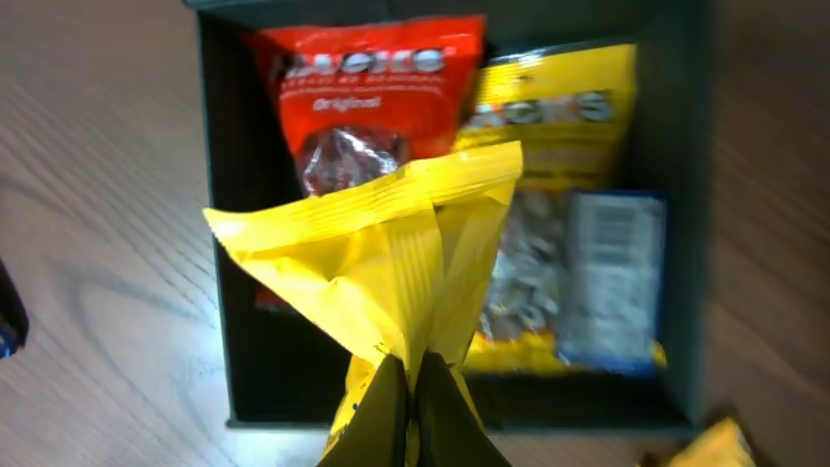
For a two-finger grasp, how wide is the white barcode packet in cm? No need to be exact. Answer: 4 centimeters
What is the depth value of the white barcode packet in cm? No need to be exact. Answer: 17 centimeters
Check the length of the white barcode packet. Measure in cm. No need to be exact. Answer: 8 centimeters
